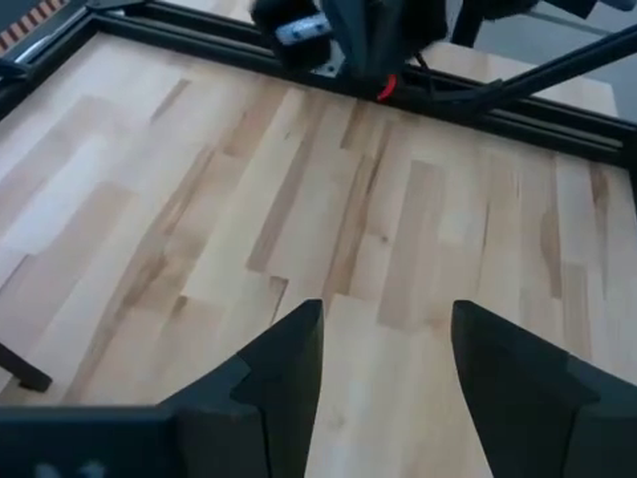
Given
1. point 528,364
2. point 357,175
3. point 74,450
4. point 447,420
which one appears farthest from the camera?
point 357,175

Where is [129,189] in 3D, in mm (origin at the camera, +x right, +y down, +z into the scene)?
(-201, -53, 474)

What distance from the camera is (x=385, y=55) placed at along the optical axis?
0.258 metres

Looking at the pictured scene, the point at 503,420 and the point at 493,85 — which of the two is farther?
the point at 493,85

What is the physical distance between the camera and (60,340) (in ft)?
1.280

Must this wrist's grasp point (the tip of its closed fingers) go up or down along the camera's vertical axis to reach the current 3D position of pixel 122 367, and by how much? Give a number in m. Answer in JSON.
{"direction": "down", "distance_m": 0.090}

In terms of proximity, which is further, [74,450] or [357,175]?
[357,175]

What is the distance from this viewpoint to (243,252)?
0.441 metres

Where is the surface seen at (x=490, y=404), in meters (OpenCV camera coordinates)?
(0.033, 0.032, 0.080)

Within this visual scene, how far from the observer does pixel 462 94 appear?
570mm

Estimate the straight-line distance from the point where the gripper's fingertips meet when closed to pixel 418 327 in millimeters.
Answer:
315

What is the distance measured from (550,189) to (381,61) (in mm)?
375

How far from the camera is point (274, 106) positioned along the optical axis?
22.46 inches

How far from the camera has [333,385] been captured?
1.243 ft

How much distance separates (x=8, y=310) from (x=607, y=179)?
697 mm

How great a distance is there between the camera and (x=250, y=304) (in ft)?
1.355

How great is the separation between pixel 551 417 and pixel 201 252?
0.407 metres

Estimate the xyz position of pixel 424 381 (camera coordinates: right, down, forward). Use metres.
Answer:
(0.096, 0.129, 0.381)

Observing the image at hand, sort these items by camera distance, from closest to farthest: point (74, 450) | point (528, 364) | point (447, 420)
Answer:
point (74, 450) → point (528, 364) → point (447, 420)

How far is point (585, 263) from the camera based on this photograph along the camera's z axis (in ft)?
1.524

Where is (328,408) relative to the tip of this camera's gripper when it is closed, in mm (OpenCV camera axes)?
(-9, 126, 261)

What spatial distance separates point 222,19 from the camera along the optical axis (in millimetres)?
644

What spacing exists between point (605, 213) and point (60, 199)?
2.067 ft

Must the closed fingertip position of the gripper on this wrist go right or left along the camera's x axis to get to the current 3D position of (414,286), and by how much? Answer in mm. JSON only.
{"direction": "right", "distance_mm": 80}

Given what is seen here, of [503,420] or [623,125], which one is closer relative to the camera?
[503,420]

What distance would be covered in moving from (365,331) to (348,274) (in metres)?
0.062

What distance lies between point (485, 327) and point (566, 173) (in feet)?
1.843
